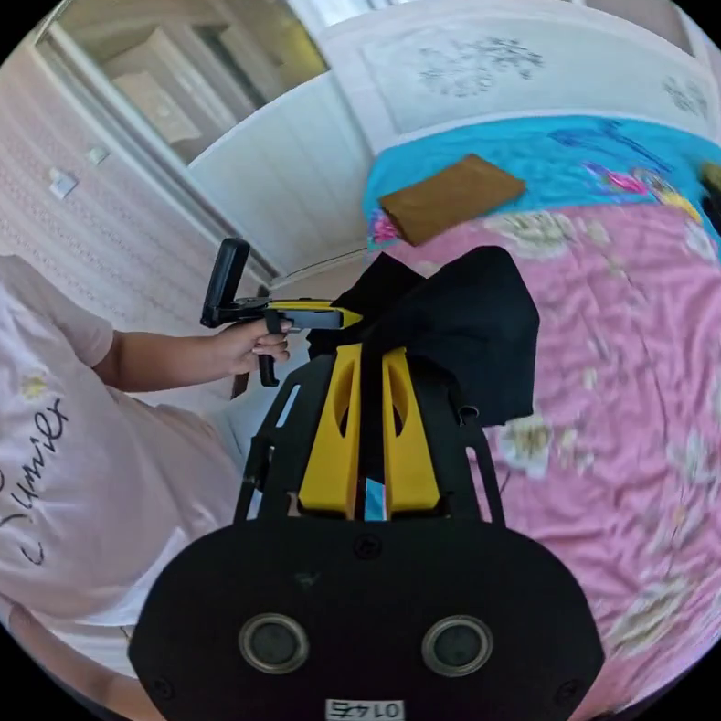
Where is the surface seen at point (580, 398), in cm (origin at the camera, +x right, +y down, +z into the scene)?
(32.0, 6.1, 29.0)

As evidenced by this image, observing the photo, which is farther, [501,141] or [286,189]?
[286,189]

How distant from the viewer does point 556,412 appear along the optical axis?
300 mm

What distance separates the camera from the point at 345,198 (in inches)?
43.65

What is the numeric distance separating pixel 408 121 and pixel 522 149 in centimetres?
42.7

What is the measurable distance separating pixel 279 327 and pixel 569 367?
417mm

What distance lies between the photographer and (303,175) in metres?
0.993

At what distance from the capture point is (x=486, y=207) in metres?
0.476

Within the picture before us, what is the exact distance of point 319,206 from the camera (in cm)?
116.1

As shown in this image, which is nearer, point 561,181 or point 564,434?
point 564,434

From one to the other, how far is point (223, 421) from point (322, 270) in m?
1.274

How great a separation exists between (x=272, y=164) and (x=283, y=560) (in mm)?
1353

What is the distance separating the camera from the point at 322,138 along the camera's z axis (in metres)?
0.818

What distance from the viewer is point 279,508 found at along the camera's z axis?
0.058 meters

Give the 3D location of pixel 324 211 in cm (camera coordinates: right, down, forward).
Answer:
(-18.8, -76.7, 118.4)

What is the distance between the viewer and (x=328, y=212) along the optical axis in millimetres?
1192

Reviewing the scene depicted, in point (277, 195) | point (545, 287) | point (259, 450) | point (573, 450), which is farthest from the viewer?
point (277, 195)

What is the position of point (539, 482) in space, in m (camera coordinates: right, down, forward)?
(0.243, 0.171, 0.279)

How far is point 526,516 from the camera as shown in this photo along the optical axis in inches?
10.60

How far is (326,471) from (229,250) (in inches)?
11.77

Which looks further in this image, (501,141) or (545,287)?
(501,141)

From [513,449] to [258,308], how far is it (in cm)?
38.9

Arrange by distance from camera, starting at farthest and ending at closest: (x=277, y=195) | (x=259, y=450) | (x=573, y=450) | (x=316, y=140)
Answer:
(x=277, y=195), (x=316, y=140), (x=573, y=450), (x=259, y=450)
